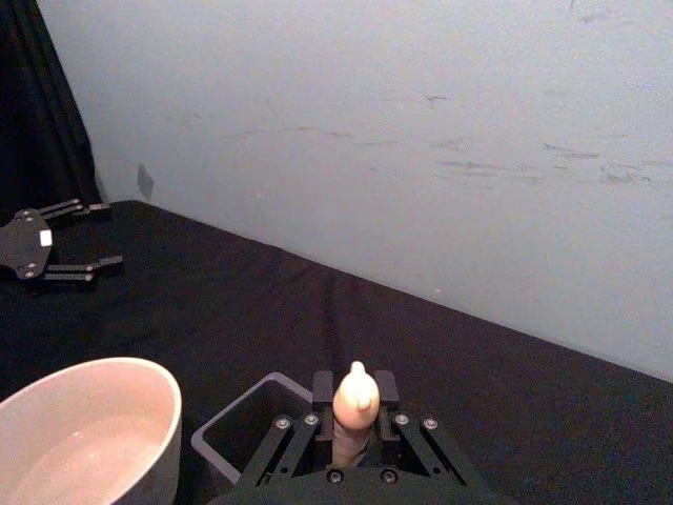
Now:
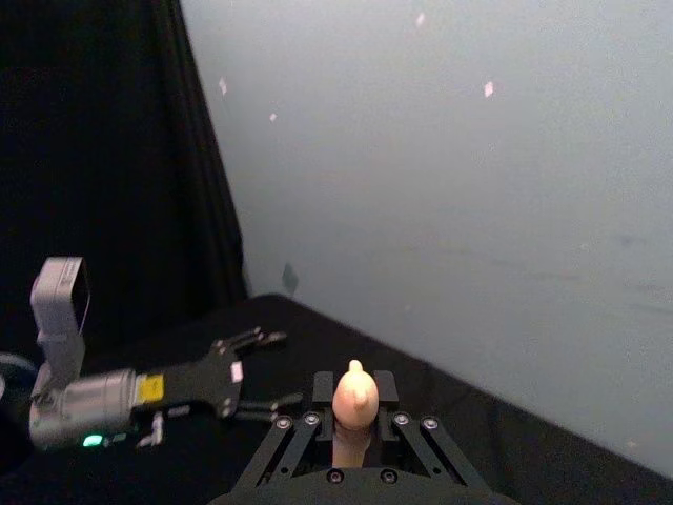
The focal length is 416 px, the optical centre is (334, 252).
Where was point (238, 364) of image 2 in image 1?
[48, 231]
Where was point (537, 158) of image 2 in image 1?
[360, 19]
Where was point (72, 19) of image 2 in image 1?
out of view
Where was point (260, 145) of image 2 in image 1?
[94, 22]
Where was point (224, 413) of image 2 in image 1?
[27, 275]
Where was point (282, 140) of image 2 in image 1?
[117, 14]
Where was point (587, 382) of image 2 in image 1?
[405, 242]
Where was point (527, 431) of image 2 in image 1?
[357, 292]
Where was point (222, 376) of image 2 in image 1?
[27, 242]
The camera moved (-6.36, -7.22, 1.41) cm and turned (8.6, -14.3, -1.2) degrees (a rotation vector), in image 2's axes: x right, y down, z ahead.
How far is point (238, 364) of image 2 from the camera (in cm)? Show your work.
Same point in image 1: (48, 231)
Lens distortion: small
With the camera's turn undone = (48, 231) rotated by (-8.6, 14.3, 1.2) degrees = (180, 288)
Parallax in y = 288 - 364 = -76 px
Pixels from centre = 288 - 252 = 36 px
Depth = (focal length · move down - pixels from centre · move ahead) / parallax = (416 · (-7.22) - 36 · 1.41) / (-76) = (-3003.52 - 50.76) / (-76) = -3054.28 / (-76) = 40.2 cm
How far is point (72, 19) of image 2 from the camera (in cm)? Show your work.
Same point in image 1: out of view, so can't triangulate
Depth ≈ 78.8 cm
